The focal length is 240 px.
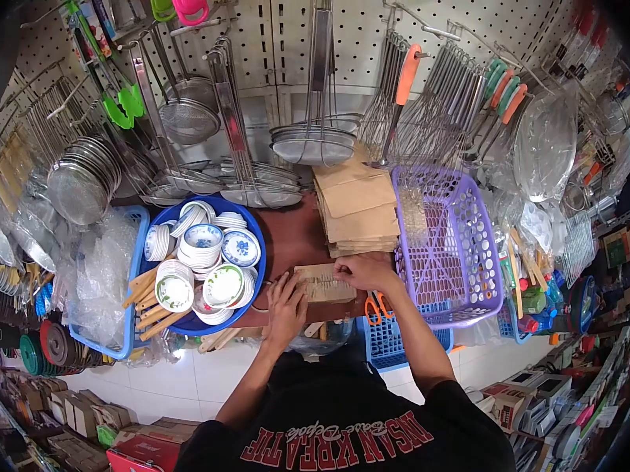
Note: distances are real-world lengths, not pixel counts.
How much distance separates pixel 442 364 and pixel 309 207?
547 millimetres

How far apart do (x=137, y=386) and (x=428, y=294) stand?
194.4 cm

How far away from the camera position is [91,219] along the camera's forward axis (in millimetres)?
347

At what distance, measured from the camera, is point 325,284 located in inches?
20.87

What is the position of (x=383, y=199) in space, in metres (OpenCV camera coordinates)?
(0.157, -0.083, 0.537)

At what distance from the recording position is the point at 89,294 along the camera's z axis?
1.363 ft

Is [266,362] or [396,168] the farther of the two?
[396,168]

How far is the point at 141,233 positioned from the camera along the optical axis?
1.642 feet

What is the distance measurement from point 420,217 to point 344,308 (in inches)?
12.87

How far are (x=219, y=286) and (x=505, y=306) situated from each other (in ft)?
3.587

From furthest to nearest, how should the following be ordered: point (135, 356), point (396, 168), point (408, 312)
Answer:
point (135, 356) → point (396, 168) → point (408, 312)

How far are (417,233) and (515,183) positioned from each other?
0.307 m

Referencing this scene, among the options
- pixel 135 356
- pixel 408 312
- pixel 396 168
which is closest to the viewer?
pixel 408 312

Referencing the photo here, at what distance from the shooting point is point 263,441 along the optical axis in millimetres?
232

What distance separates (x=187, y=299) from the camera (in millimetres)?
452

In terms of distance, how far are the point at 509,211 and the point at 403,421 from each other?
0.846m

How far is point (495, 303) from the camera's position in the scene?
0.526 meters

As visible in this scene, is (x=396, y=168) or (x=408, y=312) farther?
(x=396, y=168)

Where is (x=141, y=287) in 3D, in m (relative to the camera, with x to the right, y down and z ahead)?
(-0.398, 0.119, 0.444)

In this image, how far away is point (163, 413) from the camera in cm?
110.4

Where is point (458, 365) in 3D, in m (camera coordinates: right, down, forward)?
(1.010, 0.893, 1.288)

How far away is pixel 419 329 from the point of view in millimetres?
392
